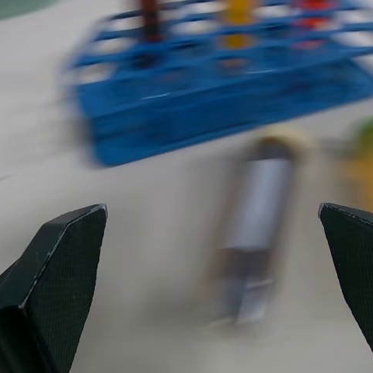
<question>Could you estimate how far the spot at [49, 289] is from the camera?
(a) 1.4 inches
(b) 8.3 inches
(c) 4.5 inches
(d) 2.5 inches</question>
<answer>d</answer>
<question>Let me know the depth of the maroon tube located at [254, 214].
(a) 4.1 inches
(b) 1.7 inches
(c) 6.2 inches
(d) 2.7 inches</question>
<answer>c</answer>
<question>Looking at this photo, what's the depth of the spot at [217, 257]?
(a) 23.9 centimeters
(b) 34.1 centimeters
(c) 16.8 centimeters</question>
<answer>c</answer>
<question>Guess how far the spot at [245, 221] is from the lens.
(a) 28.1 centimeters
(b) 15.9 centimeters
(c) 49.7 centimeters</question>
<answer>b</answer>
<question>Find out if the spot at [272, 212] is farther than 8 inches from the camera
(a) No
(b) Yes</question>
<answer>a</answer>
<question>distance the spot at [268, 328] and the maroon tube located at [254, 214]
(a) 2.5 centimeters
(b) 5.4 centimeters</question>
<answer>b</answer>
